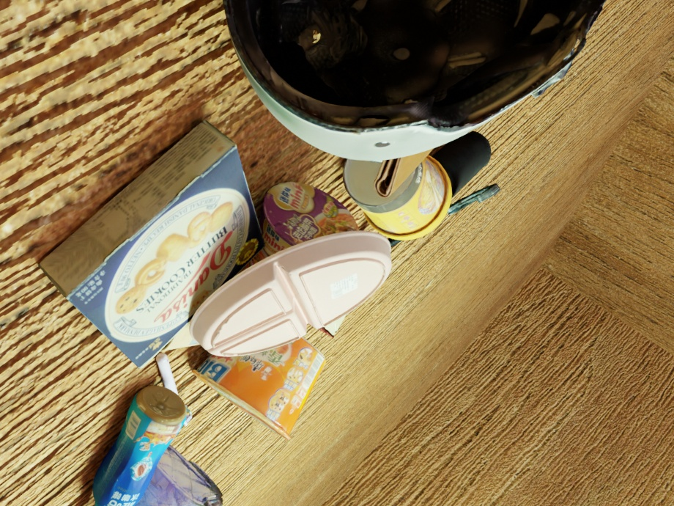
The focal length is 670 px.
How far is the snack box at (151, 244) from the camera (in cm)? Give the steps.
Edge pixels: (69, 302), (238, 152)
Physical size ~ 20.3 cm
Size in pixels = sqrt((238 - 69)**2 + (302 - 152)**2) = 226 px
Distance from the camera = focal length * physical size / size in pixels = 670 * 20.3 / 226 = 60.2 cm
